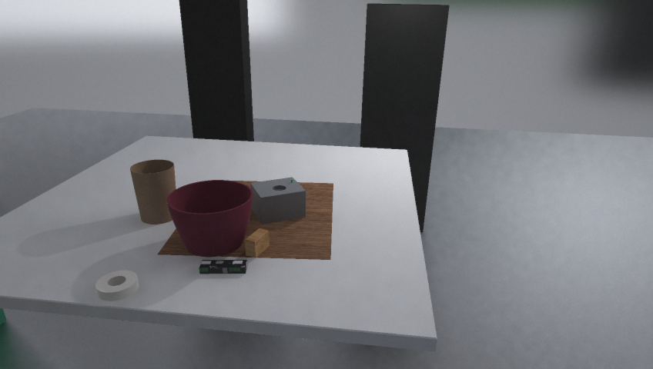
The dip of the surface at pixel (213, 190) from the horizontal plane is 81 degrees.
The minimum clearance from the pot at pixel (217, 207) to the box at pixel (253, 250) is 19 mm.
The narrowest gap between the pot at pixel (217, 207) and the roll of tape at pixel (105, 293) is 119 mm.
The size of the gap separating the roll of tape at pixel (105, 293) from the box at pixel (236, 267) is 113 mm.
